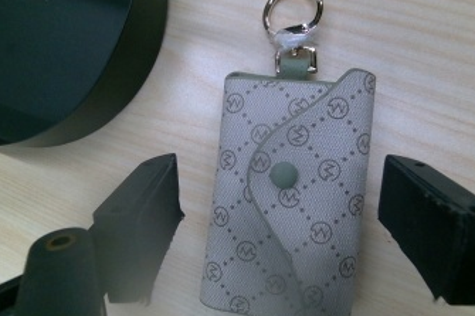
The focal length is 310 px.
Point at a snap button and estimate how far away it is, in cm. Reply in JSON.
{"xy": [281, 173], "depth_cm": 11.8}
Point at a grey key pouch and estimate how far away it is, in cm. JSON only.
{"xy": [289, 197], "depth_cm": 12.0}
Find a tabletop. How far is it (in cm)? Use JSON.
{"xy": [462, 70], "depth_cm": 13.5}
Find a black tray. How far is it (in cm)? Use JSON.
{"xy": [43, 63], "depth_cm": 16.6}
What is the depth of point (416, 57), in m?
0.138
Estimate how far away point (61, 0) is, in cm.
16.4
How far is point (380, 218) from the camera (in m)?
0.125
